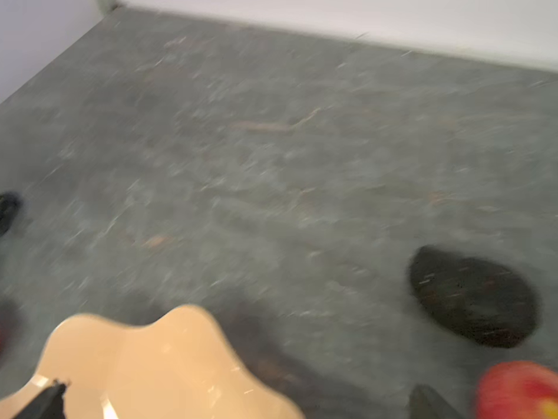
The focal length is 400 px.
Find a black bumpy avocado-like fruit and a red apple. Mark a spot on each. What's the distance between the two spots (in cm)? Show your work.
Black bumpy avocado-like fruit: at (471, 293), depth ~ 26.0 cm
Red apple: at (538, 418), depth ~ 21.6 cm
Difference across the image ~ 5.4 cm
Depth difference = 26.0 - 21.6 = 4.4 cm
Total distance = sqrt(difference across the image**2 + depth difference**2) = sqrt(5.4**2 + 4.4**2) = 7.0 cm
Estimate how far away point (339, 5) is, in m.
0.548
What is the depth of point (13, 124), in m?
0.600
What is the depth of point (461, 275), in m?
0.269
